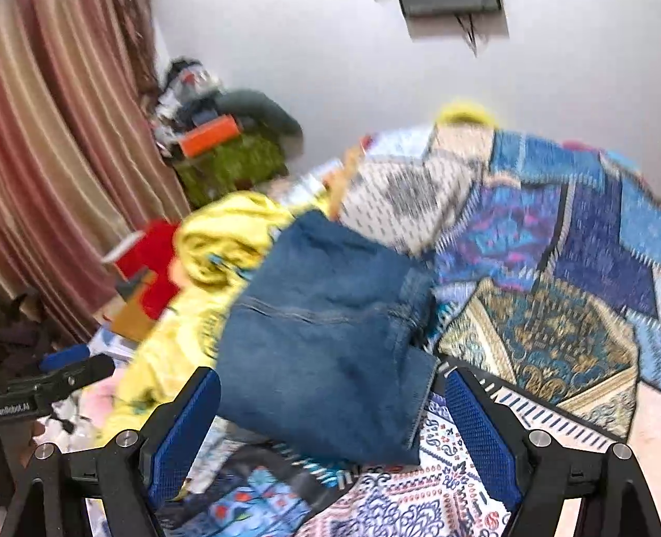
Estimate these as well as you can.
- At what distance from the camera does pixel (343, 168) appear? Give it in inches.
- 24.3 in
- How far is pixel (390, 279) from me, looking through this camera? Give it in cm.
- 31.4 cm
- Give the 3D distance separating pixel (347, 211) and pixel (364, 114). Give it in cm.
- 106.0 cm
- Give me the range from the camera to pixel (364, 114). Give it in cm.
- 140.1 cm
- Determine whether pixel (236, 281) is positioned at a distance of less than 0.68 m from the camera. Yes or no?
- yes
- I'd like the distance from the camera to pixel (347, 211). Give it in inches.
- 22.0 in
